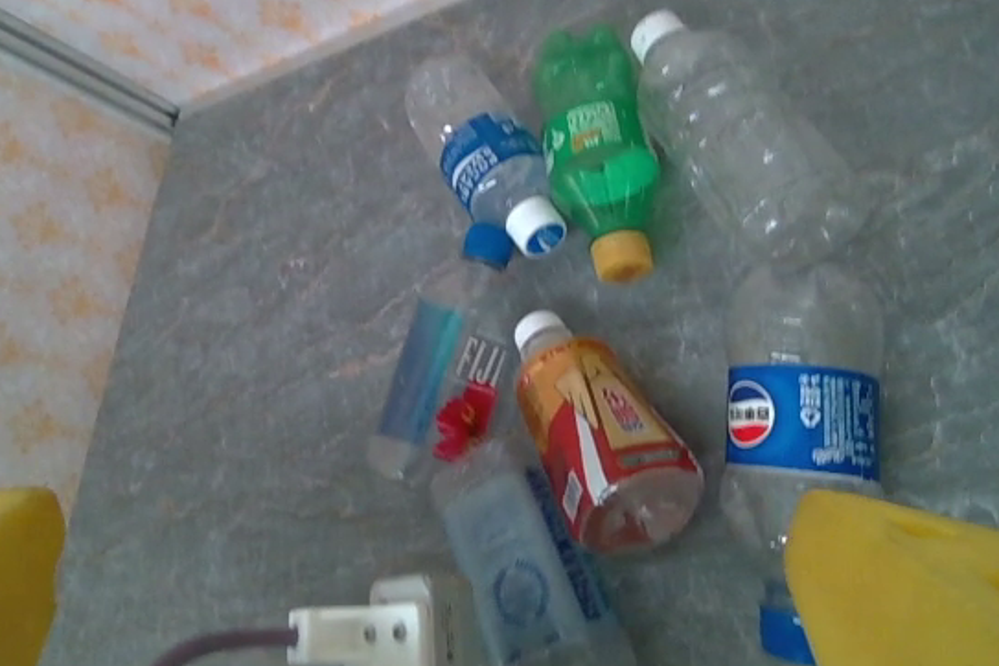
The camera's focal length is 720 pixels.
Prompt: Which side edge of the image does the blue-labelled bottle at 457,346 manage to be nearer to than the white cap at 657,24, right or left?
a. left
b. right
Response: a

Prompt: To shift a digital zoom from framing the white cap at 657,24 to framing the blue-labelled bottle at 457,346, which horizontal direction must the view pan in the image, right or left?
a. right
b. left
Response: b

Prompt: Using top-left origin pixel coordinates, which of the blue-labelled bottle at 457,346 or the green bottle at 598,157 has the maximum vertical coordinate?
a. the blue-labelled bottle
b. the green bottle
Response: a

